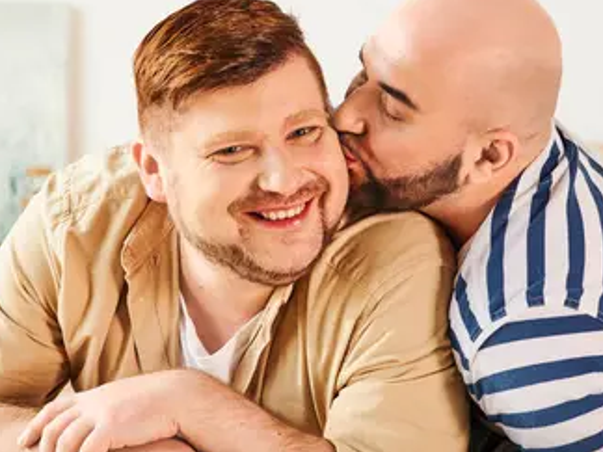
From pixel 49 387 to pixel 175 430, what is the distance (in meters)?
0.34

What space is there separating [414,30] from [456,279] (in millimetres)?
290

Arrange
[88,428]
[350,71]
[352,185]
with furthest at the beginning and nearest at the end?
[350,71] > [352,185] > [88,428]

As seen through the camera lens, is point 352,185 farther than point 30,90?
No

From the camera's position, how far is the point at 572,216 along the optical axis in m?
1.23

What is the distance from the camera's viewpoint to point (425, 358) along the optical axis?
1.24 metres

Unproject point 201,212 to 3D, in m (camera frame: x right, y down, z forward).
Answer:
(-0.11, -0.01, 1.29)

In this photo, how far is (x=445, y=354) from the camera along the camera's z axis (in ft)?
4.12

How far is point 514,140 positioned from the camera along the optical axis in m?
1.29

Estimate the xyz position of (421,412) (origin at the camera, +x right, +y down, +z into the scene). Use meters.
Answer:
(0.13, 0.20, 1.19)

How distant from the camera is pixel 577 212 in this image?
4.07 feet

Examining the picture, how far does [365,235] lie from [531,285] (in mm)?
238

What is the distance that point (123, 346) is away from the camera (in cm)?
141

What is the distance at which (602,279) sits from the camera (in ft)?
3.89

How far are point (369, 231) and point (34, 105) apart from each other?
2.40 metres

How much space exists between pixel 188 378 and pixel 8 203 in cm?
247

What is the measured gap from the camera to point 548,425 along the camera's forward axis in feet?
3.78

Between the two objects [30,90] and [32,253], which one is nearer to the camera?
[32,253]

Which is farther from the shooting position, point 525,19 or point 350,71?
point 350,71

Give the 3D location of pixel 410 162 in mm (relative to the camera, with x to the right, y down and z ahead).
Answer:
(127, -74, 1317)

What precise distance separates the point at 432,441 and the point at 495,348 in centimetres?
12

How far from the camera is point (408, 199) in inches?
53.1

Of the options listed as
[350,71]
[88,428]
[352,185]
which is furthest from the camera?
[350,71]
